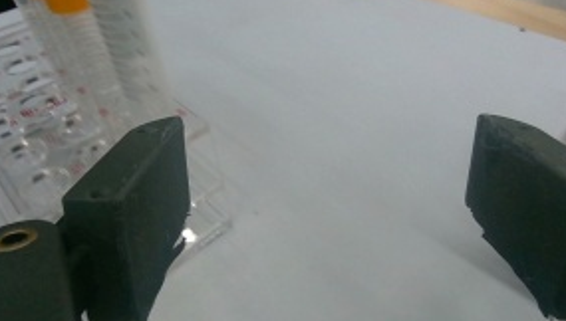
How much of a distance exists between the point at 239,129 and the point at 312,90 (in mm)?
65

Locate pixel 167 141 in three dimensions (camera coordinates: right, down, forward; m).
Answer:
(-0.024, -0.004, 0.090)

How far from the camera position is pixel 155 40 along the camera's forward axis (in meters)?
0.375

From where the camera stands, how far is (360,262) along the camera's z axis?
0.694 ft

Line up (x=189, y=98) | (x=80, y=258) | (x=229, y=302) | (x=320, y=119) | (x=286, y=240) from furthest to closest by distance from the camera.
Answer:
1. (x=189, y=98)
2. (x=320, y=119)
3. (x=286, y=240)
4. (x=229, y=302)
5. (x=80, y=258)

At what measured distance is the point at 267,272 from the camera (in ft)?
0.692

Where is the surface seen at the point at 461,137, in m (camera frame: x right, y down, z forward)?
(0.113, -0.014, 0.269)

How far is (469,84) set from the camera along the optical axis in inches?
12.10

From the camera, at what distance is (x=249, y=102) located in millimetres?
306

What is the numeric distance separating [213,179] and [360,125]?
0.331 ft

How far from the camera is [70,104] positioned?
0.202 m

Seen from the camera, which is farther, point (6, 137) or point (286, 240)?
point (286, 240)

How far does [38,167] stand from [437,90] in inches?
9.89

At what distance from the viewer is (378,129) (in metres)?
0.279

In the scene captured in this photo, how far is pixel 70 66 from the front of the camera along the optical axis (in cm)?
22.1

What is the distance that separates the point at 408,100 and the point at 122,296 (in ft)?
0.856

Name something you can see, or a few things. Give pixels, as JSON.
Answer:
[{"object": "clear plastic rack", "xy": [26, 109]}]

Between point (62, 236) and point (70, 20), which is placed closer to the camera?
point (62, 236)
